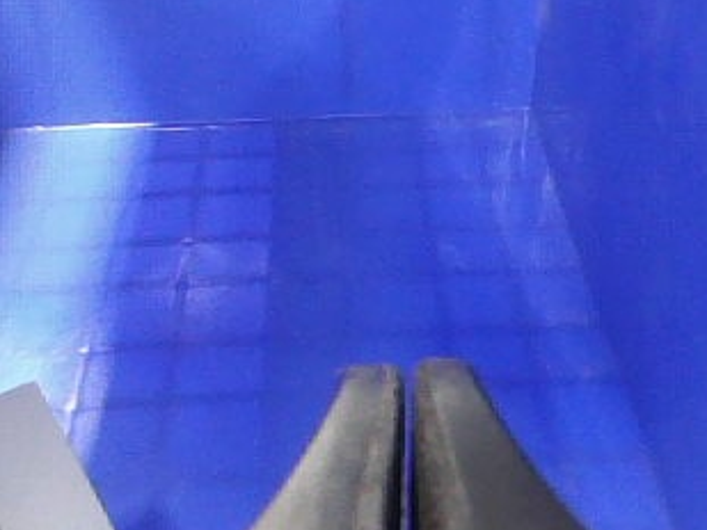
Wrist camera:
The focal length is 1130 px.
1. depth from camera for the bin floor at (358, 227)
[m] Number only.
0.46
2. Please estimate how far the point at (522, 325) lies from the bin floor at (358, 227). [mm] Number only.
87
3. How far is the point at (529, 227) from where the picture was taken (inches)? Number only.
18
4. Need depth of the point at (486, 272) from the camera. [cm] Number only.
43
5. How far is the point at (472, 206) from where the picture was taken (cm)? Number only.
47
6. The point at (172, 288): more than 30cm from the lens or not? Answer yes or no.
Yes.
